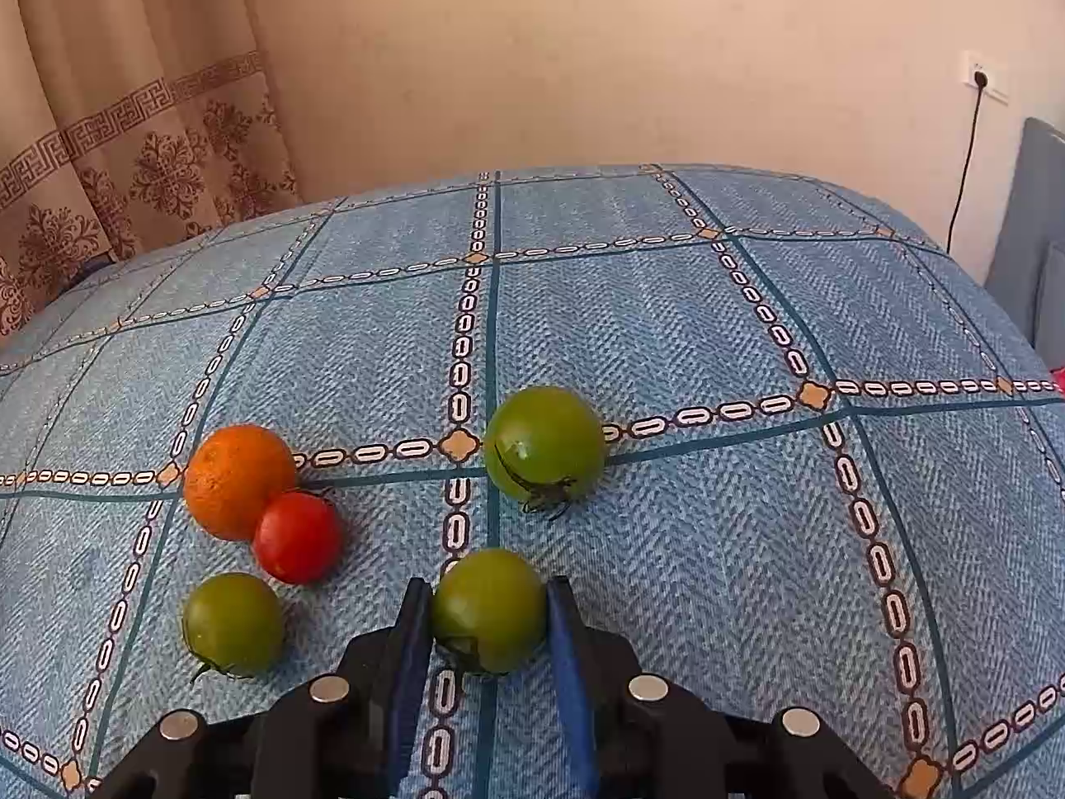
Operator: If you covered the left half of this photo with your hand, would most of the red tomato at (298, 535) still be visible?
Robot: no
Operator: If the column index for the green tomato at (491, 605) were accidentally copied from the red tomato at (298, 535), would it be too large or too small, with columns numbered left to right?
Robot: too small
